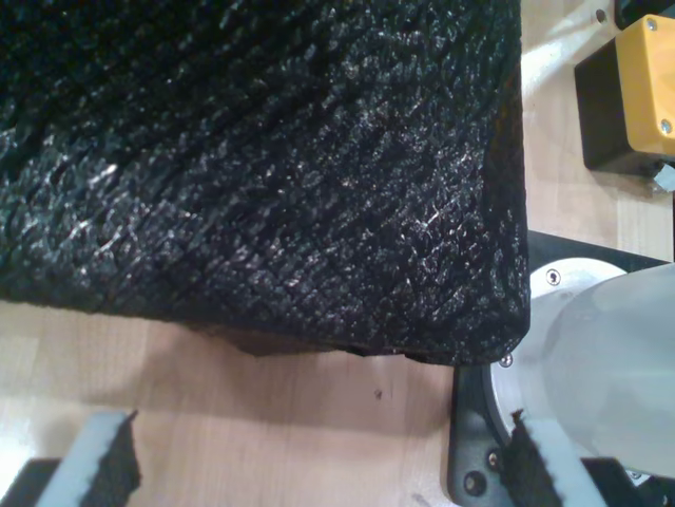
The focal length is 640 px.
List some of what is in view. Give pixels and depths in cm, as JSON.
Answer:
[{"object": "tabletop", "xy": [264, 413], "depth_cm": 29.4}]

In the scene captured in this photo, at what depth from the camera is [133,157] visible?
0.665 ft

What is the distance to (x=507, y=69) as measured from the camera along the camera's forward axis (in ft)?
0.879

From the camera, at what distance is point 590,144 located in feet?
1.217

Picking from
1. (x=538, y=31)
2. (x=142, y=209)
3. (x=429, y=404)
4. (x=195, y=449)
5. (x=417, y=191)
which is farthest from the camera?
(x=538, y=31)

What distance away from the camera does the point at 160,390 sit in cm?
28.1

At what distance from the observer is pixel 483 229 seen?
23.9 centimetres

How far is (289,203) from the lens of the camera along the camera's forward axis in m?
0.215

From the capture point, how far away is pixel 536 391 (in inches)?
12.53

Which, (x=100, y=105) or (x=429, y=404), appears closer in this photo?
(x=100, y=105)

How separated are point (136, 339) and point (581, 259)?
23.1cm

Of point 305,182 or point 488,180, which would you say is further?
point 488,180

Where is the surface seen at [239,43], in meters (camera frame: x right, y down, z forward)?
(-0.034, -0.074, 0.223)

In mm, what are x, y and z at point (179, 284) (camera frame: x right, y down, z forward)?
(-50, 8, 203)

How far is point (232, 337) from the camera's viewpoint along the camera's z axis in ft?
0.940

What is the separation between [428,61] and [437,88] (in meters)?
0.011

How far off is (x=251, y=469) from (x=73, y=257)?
0.452 feet

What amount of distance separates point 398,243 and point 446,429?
5.41 inches
